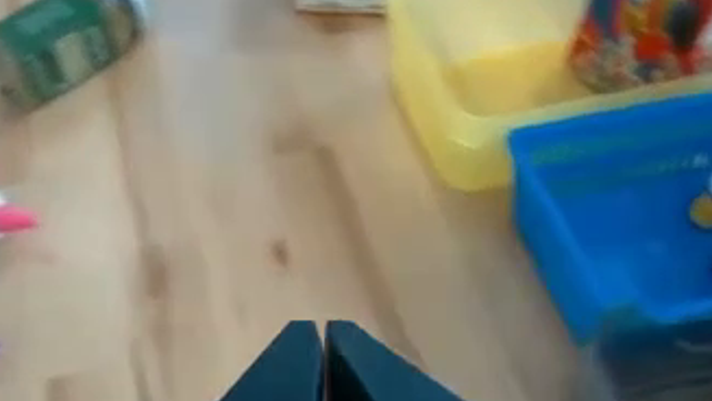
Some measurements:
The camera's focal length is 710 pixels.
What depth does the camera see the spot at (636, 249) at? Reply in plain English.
Somewhere near 392 mm.

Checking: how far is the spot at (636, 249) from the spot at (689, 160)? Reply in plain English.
~61 mm

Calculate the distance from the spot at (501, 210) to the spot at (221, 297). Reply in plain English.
Around 162 mm, point to point.

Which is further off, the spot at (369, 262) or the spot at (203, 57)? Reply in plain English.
The spot at (203, 57), I'd say.

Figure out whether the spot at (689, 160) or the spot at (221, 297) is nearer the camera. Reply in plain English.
Should be the spot at (221, 297).

